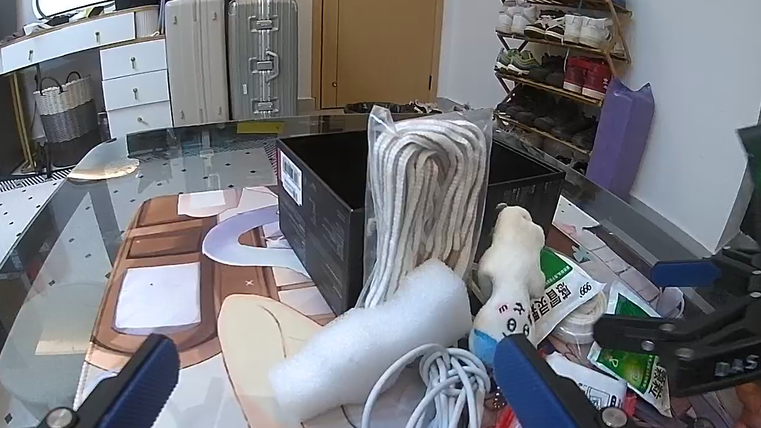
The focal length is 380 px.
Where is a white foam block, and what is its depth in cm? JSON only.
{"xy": [334, 371], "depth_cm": 14.1}
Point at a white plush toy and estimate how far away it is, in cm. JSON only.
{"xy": [512, 260], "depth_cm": 17.2}
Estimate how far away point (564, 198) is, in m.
0.383
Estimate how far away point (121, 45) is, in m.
1.446
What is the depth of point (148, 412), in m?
0.080
